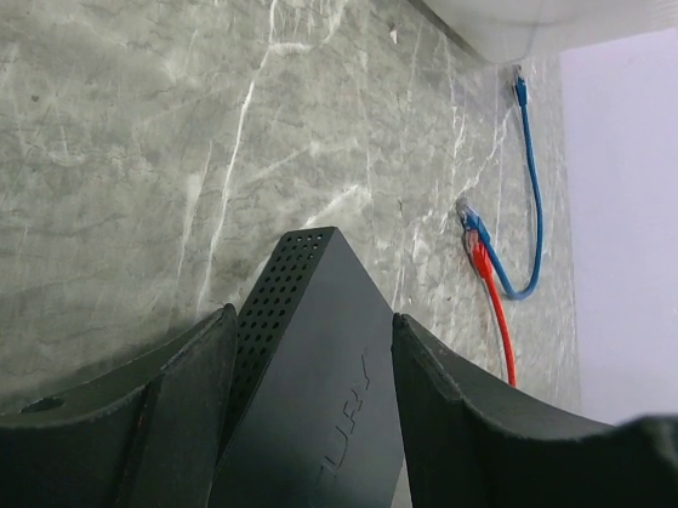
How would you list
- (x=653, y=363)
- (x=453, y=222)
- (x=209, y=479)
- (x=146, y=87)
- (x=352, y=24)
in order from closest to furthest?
(x=209, y=479), (x=146, y=87), (x=352, y=24), (x=453, y=222), (x=653, y=363)

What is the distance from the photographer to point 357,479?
175 millimetres

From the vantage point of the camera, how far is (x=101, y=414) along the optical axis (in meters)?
0.067

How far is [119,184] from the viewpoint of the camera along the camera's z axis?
0.442 ft

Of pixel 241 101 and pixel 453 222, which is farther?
pixel 453 222

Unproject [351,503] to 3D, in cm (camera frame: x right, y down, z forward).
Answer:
(0.4, 9.1, 17.0)

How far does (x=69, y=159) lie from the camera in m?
0.124

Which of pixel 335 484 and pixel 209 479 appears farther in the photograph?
pixel 335 484

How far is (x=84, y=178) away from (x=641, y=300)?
81.1 cm

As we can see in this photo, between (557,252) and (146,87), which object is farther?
(557,252)

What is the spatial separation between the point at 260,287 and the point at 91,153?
2.77 inches

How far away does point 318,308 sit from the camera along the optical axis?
0.165m

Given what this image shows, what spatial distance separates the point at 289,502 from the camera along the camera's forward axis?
0.472 ft

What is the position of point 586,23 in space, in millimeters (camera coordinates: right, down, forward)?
(173, -161, 335)

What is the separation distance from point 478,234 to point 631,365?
20.88 inches

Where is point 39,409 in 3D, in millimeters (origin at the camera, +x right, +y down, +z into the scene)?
(-47, 24, 72)

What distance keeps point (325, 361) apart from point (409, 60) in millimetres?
219

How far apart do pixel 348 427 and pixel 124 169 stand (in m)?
0.116

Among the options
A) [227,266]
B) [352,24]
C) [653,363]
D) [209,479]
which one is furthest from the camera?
[653,363]

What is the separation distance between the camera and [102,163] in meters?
0.131

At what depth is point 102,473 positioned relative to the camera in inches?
2.50

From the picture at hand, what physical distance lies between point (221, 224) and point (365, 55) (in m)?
0.146

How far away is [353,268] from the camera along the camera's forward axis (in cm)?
18.6
